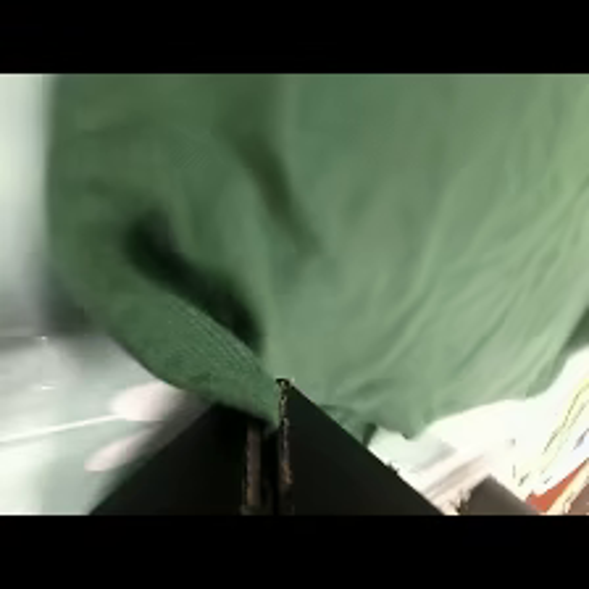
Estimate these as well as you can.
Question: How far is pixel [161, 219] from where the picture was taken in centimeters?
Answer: 14.1 centimeters

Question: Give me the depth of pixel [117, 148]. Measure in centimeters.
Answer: 12.4 centimeters

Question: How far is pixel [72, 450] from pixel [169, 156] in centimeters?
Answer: 8.7 centimeters

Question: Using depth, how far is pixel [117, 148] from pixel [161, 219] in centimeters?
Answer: 2.2 centimeters

